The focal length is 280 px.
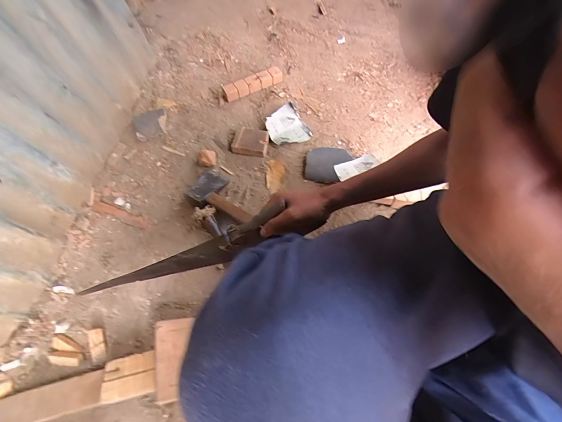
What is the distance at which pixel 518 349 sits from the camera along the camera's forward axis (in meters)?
0.234

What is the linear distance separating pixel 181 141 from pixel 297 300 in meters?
0.752

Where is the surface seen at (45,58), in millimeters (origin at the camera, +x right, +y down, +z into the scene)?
(-474, -306, 563)

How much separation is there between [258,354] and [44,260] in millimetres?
717

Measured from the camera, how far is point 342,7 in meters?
1.034

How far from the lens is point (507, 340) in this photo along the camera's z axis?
0.234 m

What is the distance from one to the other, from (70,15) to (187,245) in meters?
0.574

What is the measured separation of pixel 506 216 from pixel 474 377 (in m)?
0.291

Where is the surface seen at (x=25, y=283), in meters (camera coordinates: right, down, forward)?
(-0.535, 0.153, 0.588)

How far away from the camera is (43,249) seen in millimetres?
610

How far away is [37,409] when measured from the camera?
50.7cm

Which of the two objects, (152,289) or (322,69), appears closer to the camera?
(152,289)

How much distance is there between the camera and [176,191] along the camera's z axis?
0.744 meters

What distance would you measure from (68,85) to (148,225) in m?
0.356

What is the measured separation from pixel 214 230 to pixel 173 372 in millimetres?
317

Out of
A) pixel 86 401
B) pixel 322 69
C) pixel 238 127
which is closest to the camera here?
pixel 86 401

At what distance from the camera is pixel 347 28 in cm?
97.6

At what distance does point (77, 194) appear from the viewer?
2.280 ft

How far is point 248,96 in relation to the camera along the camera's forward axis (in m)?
0.839

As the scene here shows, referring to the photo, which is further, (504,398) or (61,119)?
(61,119)

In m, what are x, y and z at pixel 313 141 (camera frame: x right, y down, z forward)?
(0.092, -0.197, 0.793)

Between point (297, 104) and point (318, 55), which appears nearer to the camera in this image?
point (297, 104)

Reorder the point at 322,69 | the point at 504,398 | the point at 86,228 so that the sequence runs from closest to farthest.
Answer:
the point at 504,398 < the point at 86,228 < the point at 322,69
